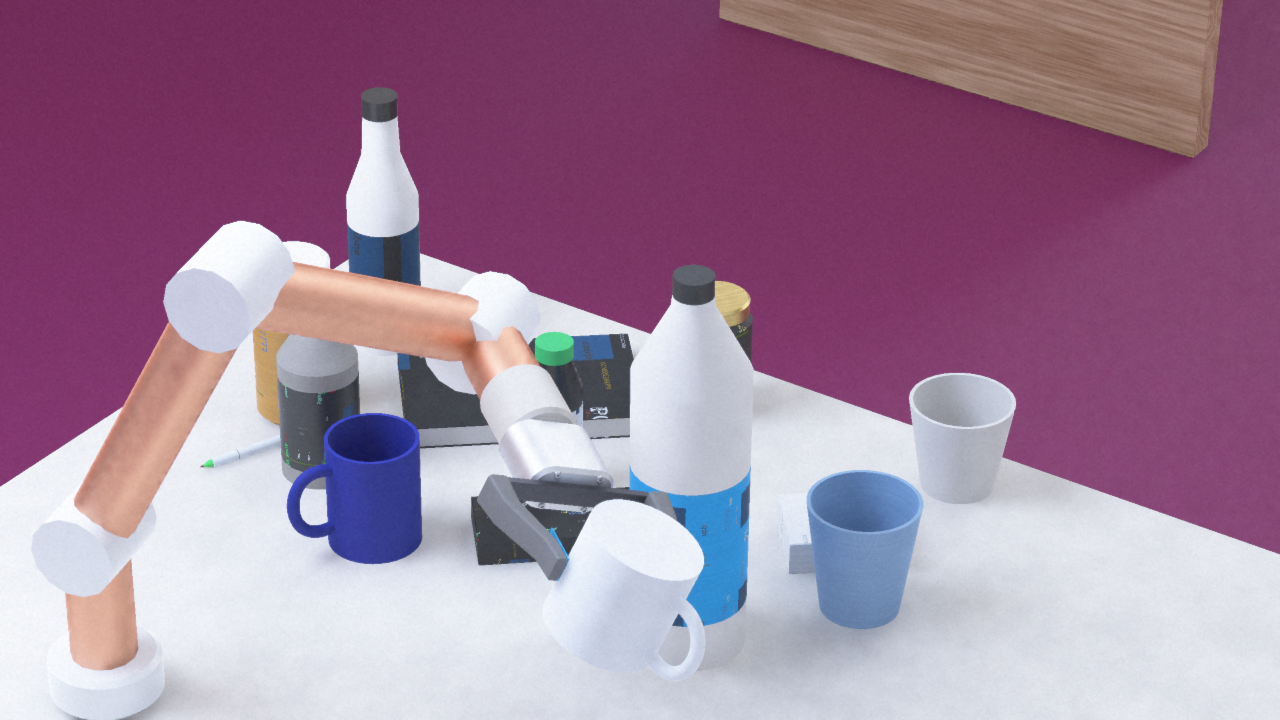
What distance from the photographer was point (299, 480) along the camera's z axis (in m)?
2.657

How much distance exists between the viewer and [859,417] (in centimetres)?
288.3

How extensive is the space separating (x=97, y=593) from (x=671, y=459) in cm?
41.5

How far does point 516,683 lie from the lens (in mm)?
2563

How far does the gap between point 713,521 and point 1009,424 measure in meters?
0.340

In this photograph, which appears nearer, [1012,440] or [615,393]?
[615,393]

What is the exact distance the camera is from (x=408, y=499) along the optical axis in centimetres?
267.8

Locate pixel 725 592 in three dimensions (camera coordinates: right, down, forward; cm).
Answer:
(6.2, 17.0, 255.2)

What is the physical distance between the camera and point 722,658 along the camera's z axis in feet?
8.472

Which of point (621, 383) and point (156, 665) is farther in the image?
point (621, 383)

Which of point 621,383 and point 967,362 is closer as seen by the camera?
point 621,383

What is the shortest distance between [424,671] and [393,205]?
0.478 metres

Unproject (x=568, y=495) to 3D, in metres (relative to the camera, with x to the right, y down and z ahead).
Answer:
(-0.049, 0.092, 2.386)

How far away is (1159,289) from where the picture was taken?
4.326 metres

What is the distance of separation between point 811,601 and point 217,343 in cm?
57.0

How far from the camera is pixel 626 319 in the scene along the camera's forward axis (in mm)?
4250

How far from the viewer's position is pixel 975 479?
9.050ft

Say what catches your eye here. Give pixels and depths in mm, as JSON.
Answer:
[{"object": "bottle", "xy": [382, 201], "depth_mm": 2887}]
